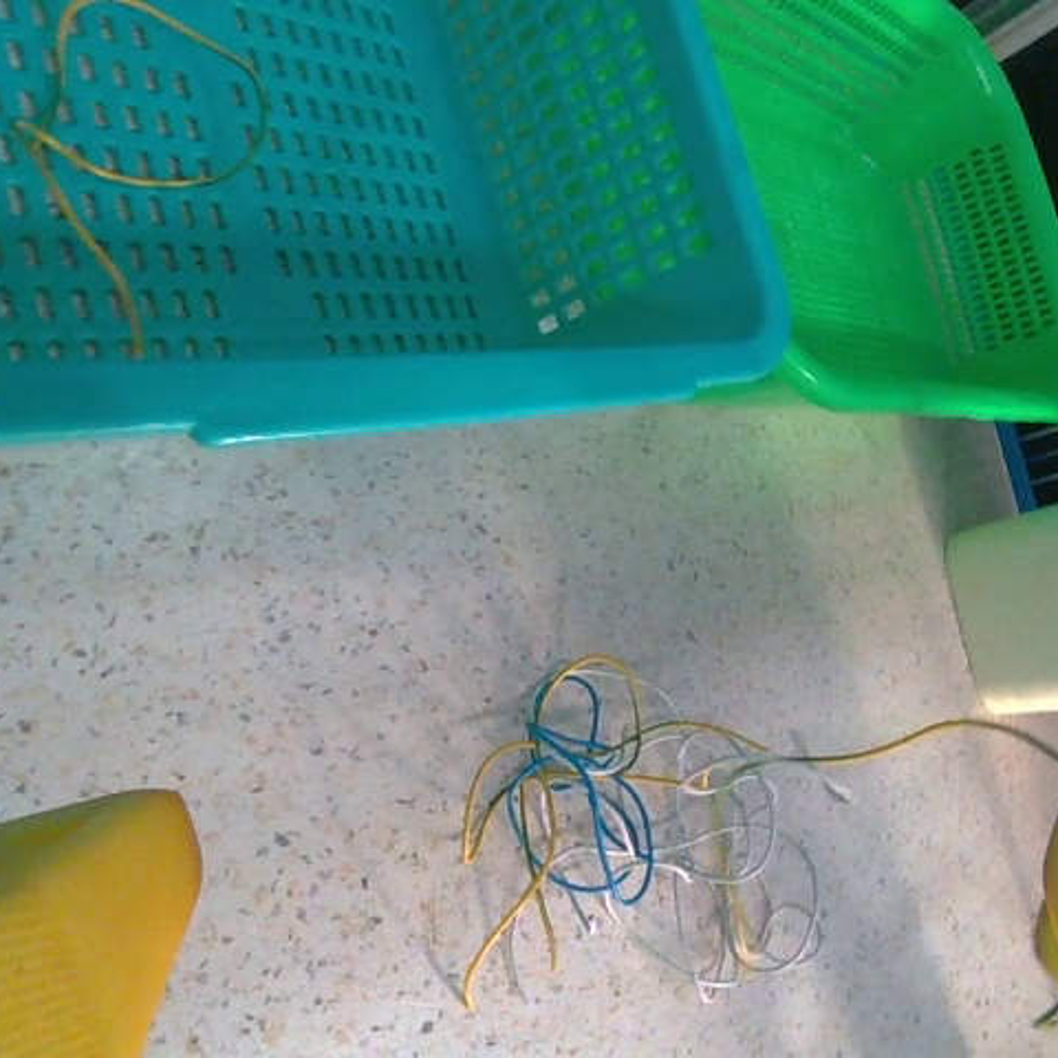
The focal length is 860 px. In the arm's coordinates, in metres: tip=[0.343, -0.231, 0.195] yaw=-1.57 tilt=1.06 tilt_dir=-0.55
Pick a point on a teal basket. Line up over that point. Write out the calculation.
Teal basket: at (490, 219)
Spot straight below the gripper: (140, 846)
Error right in the image ~ 0.080 m
Error up in the image ~ 0.234 m
Image right, in the arm's axes = (cos(yaw), sin(yaw)) = (cos(-1.57), sin(-1.57)) = (0.001, -1.000)
Image up, in the arm's axes = (-sin(yaw), cos(yaw)) = (1.000, 0.001)
Move = error right * image right + error up * image up = 0.080 * (0.001, -1.000) + 0.234 * (1.000, 0.001) = (0.234, -0.080) m
New position = tip + move = (0.343, -0.231) + (0.234, -0.080) = (0.577, -0.311) m
Length of the move = sqrt(0.234**2 + (-0.080)**2) = 0.247 m
Lined up already (within 0.02 m)? 0.247 >= 0.02, so no
